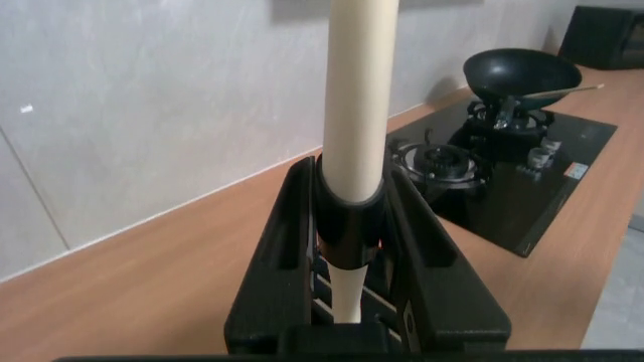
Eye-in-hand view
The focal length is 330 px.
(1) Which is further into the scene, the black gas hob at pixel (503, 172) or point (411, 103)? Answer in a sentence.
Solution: From the camera's viewpoint, the farther of the black gas hob at pixel (503, 172) and point (411, 103) is point (411, 103).
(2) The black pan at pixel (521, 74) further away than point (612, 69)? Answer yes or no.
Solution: no
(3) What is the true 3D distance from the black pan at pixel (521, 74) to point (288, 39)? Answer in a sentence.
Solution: The Euclidean distance from the black pan at pixel (521, 74) to point (288, 39) measures 68.2 centimetres.
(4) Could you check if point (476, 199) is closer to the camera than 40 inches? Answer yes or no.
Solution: yes
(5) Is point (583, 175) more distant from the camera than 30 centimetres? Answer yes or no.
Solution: yes
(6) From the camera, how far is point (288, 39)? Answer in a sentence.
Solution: The estimated depth of point (288, 39) from the camera is 67.9 centimetres.
